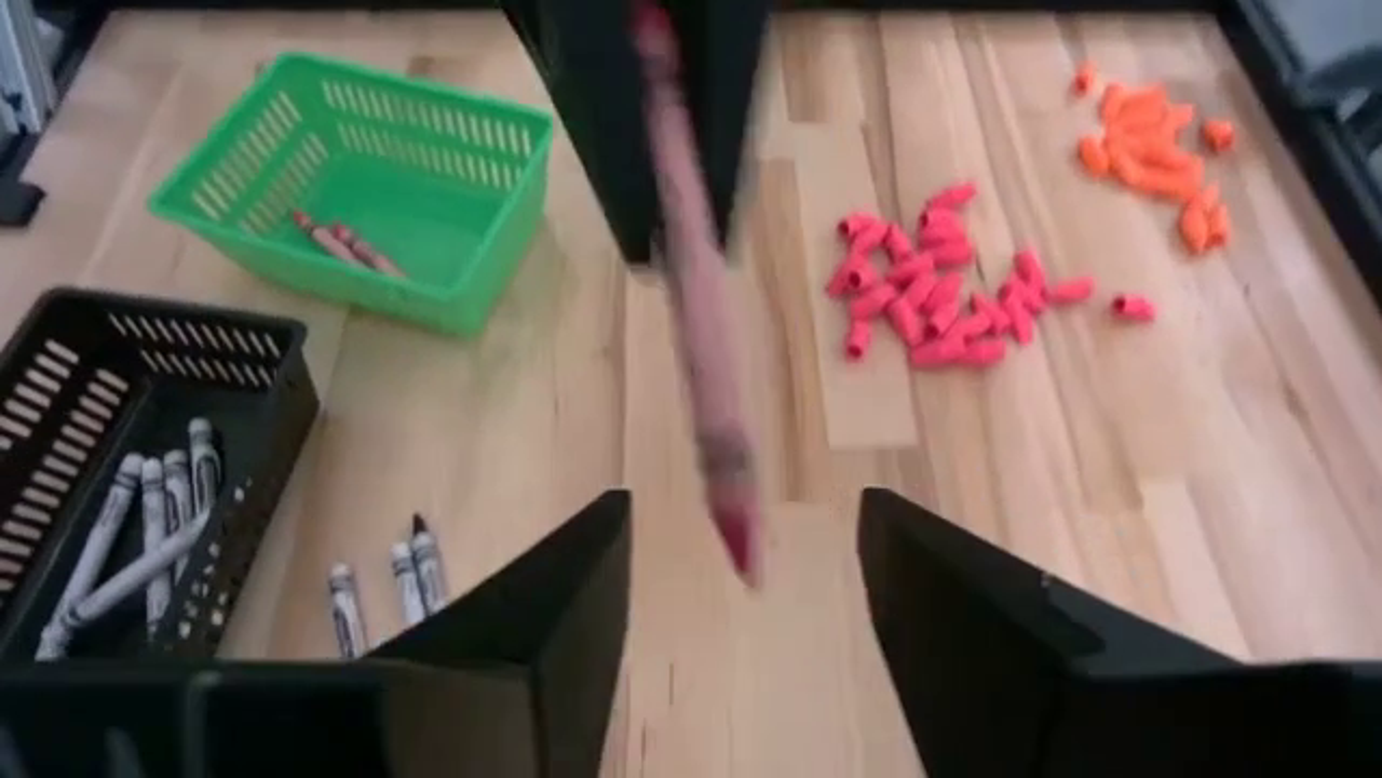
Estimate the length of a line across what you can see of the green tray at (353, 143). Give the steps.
Actual span ~ 15.4 cm
Edges: (206, 139), (532, 233)
Apparent span = sqrt((532 - 206)**2 + (233 - 139)**2) = 339 px
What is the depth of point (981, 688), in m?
0.071
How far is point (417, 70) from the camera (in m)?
0.427
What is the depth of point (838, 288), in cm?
35.2
